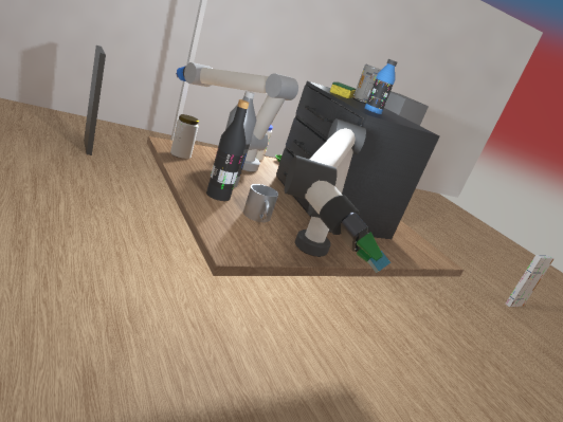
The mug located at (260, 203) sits 124 centimetres from the camera.
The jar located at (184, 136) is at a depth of 151 centimetres.
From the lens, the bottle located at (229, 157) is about 126 centimetres away.
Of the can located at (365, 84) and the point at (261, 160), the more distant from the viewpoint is the point at (261, 160).
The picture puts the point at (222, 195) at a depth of 131 centimetres.
